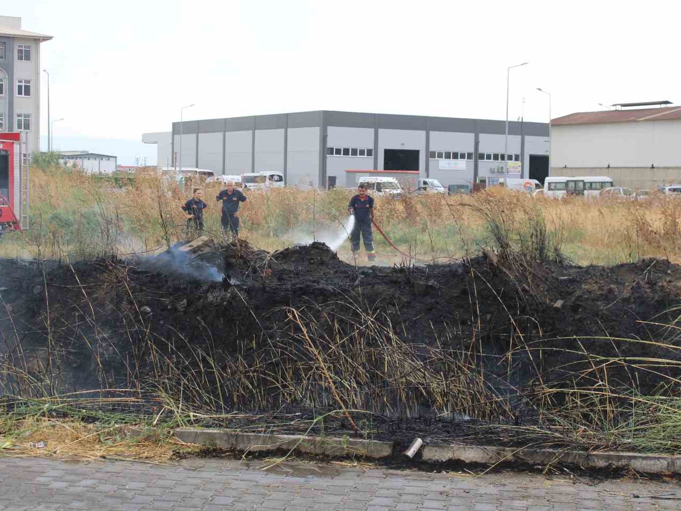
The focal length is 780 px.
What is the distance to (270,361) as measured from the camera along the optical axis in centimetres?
631

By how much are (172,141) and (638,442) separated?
73900 millimetres

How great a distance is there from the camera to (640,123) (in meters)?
57.8

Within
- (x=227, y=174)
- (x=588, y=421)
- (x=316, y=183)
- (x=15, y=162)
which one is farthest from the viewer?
(x=227, y=174)

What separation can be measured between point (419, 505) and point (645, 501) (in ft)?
4.27

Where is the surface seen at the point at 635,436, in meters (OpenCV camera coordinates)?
(1.99, 1.22, 5.32)

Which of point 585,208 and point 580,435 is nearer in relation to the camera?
point 580,435

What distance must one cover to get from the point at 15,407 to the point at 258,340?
2010 millimetres

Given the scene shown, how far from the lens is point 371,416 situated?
5672 millimetres

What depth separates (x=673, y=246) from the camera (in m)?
16.6

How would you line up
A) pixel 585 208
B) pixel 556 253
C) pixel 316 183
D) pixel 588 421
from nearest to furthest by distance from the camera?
pixel 588 421 < pixel 556 253 < pixel 585 208 < pixel 316 183

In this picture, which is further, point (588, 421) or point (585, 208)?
point (585, 208)

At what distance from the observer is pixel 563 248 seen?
1661 cm

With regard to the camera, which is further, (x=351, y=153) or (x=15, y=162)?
(x=351, y=153)

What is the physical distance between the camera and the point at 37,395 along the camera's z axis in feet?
20.0

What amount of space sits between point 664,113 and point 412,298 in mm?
56425

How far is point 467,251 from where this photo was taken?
7.06 m

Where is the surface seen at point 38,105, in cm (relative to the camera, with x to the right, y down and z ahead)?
(-2434, -1210, 6173)

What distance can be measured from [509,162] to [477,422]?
222ft

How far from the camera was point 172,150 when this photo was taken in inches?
3015

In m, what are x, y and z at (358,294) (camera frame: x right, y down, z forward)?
(0.16, 0.35, 6.98)

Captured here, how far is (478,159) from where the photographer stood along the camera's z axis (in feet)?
233

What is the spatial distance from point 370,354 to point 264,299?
1.27 m
